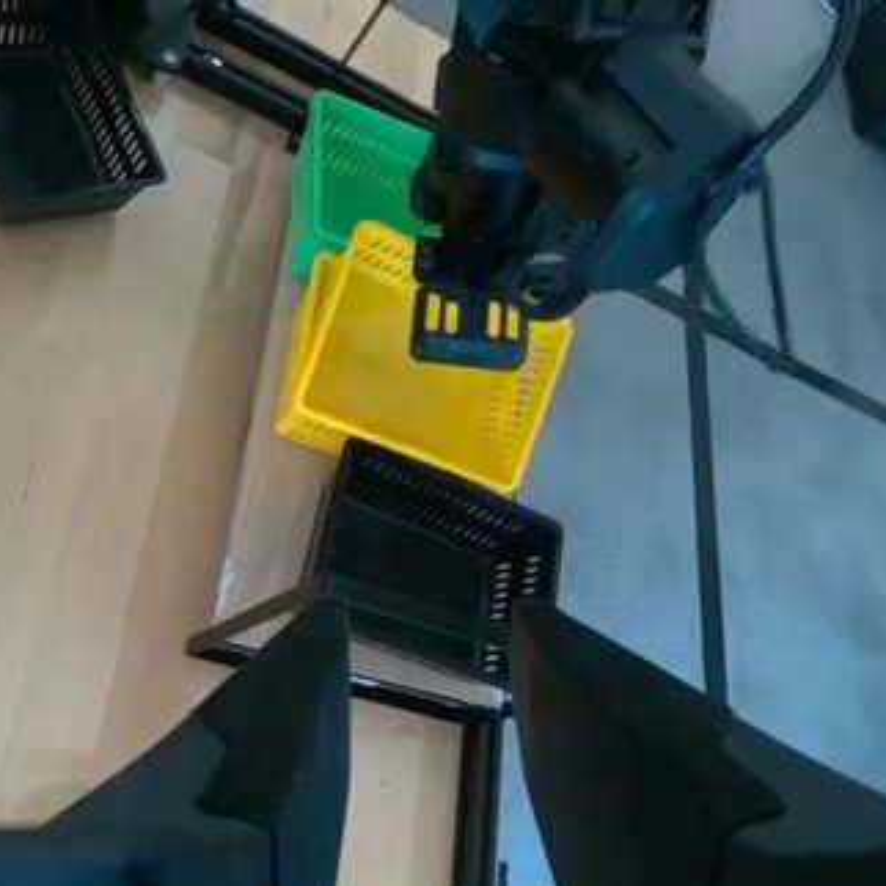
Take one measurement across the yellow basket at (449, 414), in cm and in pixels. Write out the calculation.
Real span ~ 16.8 cm
Edges: (296, 319), (546, 402)
Span in pixels = sqrt((546 - 296)**2 + (402 - 319)**2) = 263 px
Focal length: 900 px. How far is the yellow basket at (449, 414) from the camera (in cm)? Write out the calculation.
Distance = focal length * real span / span in pixels = 900 * 16.8 / 263 = 57.5 cm
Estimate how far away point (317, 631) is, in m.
0.094
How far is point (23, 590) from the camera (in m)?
0.501
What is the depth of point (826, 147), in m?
3.061
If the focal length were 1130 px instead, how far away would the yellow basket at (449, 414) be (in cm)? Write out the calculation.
Distance = focal length * real span / span in pixels = 1130 * 16.8 / 263 = 72.2 cm
